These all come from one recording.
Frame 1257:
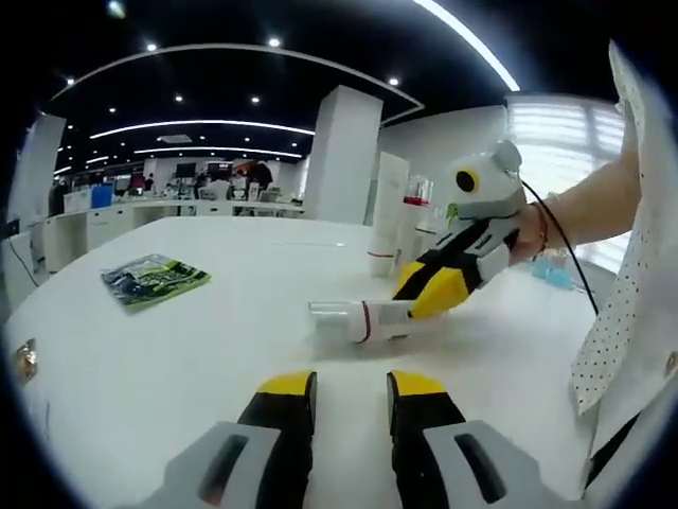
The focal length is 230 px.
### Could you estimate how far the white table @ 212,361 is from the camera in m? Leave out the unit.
0.112

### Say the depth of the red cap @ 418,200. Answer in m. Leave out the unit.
0.324

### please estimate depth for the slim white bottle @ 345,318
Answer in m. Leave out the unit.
0.145

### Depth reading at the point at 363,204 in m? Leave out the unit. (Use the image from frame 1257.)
2.861

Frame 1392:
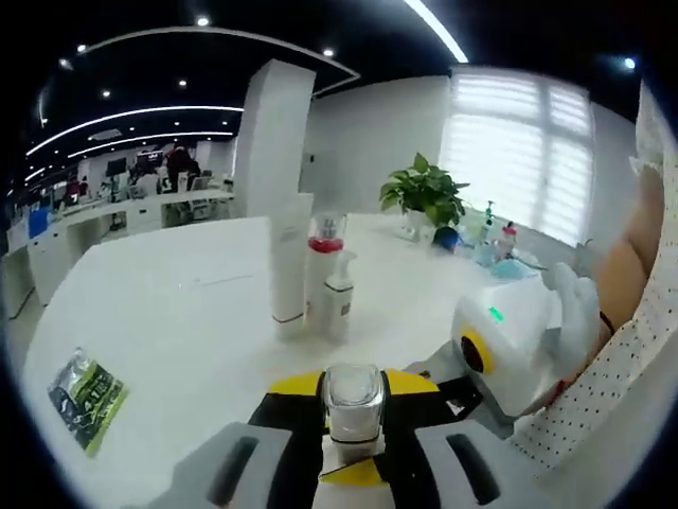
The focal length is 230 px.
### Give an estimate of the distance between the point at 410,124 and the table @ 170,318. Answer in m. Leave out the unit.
2.681

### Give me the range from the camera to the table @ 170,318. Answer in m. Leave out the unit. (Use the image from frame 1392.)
0.259

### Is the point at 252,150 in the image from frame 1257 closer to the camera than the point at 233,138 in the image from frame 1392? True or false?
false

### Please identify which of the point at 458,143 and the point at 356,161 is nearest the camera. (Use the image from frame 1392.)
point at 458,143

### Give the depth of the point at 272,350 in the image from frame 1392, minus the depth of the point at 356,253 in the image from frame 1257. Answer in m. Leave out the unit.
-0.216

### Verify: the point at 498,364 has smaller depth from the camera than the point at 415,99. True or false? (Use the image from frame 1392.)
true

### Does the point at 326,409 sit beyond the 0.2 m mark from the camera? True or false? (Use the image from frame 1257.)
false

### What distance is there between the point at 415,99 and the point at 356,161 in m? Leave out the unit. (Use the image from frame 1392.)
1.128

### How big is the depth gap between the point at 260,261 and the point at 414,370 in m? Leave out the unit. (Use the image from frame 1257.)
0.181

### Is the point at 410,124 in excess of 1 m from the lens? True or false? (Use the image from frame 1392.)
true

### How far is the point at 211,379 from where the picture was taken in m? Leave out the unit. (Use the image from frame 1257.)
0.097

